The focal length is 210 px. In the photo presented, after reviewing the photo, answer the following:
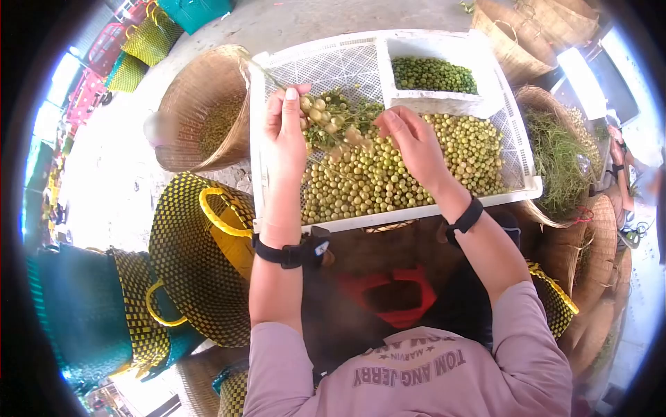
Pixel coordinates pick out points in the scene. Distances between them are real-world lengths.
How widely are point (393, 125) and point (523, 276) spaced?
0.988 feet

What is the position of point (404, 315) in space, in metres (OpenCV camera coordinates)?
(0.156, 0.283, 0.554)

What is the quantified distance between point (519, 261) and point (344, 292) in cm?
68.0

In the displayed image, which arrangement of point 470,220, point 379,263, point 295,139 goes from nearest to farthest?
1. point 295,139
2. point 470,220
3. point 379,263

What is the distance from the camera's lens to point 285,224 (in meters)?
0.269

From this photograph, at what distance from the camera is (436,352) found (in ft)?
0.766

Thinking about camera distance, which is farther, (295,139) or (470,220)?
(470,220)

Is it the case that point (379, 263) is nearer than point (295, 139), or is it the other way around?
point (295, 139)

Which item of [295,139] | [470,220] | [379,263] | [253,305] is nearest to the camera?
[295,139]

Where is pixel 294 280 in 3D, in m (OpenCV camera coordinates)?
(-0.086, 0.097, 0.310)

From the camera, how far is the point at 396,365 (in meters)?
0.239

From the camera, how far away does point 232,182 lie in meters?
1.085

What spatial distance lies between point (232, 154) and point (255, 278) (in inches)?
24.55

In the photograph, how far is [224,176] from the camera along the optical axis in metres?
1.069

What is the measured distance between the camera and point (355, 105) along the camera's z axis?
541 millimetres

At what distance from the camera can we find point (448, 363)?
0.204 metres

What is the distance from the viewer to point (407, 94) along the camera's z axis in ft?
1.358

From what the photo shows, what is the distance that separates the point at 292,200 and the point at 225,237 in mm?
977

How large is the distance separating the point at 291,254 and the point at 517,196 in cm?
58.8

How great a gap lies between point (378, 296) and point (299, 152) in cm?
67.6

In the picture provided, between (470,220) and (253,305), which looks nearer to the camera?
(470,220)

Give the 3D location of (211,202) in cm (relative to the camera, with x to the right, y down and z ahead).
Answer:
(-71.5, -7.8, 93.3)

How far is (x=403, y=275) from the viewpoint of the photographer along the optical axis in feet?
2.715
